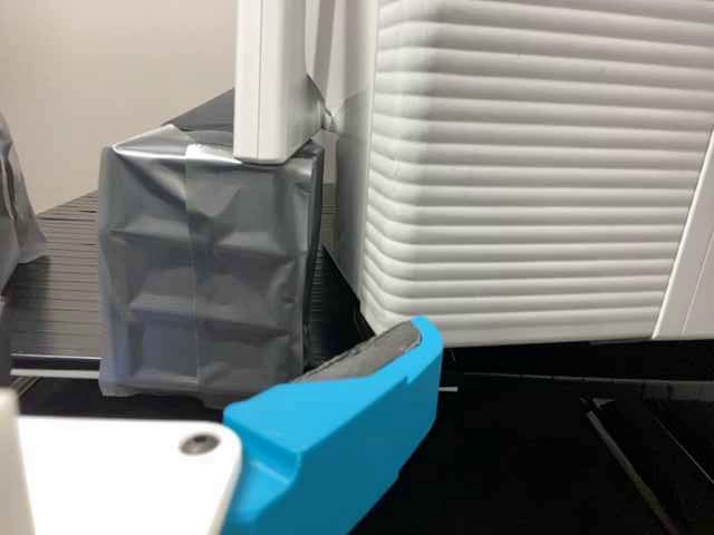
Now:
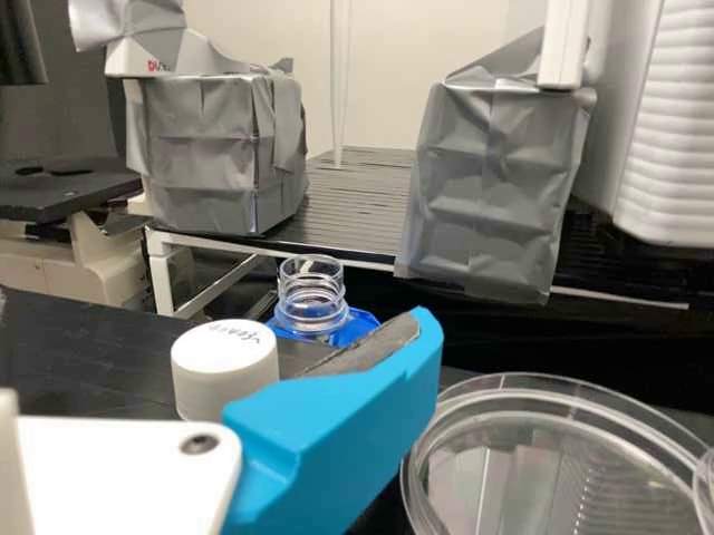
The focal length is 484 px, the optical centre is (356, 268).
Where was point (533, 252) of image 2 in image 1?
[273, 356]
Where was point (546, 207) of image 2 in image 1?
[277, 303]
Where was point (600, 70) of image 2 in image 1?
[342, 124]
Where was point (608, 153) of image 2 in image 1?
[354, 226]
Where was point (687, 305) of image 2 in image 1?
[457, 388]
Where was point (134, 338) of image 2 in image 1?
out of view
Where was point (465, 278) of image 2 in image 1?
[196, 391]
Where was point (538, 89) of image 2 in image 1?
[239, 161]
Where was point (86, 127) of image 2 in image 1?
out of view
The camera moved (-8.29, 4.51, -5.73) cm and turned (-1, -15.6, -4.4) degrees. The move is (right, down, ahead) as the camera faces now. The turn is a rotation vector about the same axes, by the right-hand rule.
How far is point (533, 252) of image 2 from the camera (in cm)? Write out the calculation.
In image 1: (273, 356)
Lens distortion: small
Without the rotation = (273, 356) rotated by (1, 15.6, 4.4) degrees = (400, 345)
Disparity in x = 400 − 533 = -133 px
Pixels from centre = 400 − 356 = 44 px
Depth = (focal length × move right − pixels from centre × move ahead) ÷ disparity = (484 × (-8.29) − 44 × (-5.73)) ÷ (-133) = (-4012.36 − (-252.12)) ÷ (-133) = -3760.24 ÷ (-133) = 28.3 cm
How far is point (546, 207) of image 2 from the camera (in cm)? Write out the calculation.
In image 1: (277, 303)
Lens distortion: small
Without the rotation = (277, 303) rotated by (1, 15.6, 4.4) degrees = (407, 293)
Disparity in x = 407 − 546 = -139 px
Pixels from centre = 407 − 356 = 51 px
Depth = (focal length × move right − pixels from centre × move ahead) ÷ disparity = (484 × (-8.29) − 51 × (-5.73)) ÷ (-139) = (-4012.36 − (-292.23)) ÷ (-139) = -3720.13 ÷ (-139) = 26.8 cm
